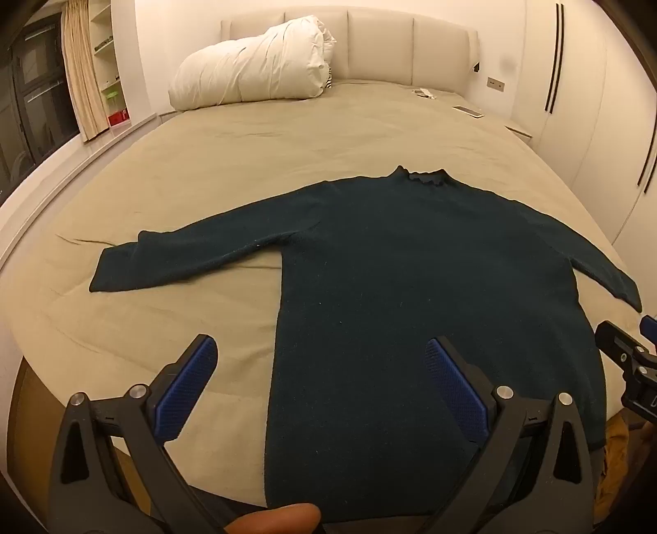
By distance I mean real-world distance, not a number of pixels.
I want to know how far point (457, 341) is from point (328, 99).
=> 1133 millimetres
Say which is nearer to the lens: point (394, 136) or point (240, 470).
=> point (240, 470)
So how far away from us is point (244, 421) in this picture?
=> 202 millimetres
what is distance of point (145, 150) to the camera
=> 709 millimetres
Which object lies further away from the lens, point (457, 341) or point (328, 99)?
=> point (328, 99)
